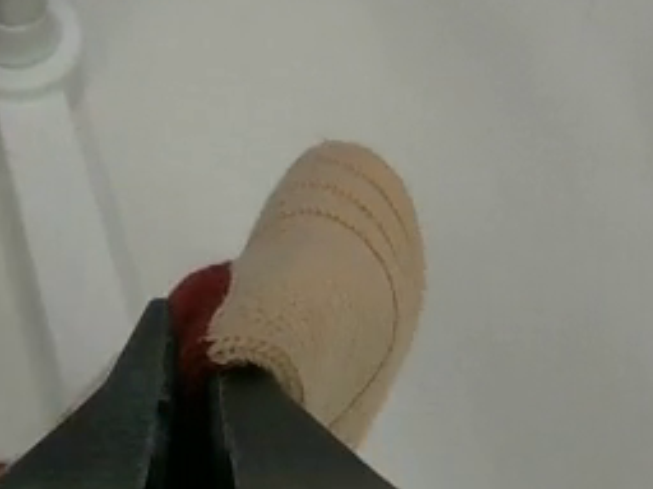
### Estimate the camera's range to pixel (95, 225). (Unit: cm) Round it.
36 cm.

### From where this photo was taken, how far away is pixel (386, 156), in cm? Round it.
42 cm.

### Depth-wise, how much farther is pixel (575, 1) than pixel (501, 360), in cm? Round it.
8 cm.

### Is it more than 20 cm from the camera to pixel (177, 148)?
Yes.

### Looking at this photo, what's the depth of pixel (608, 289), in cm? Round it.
41 cm.

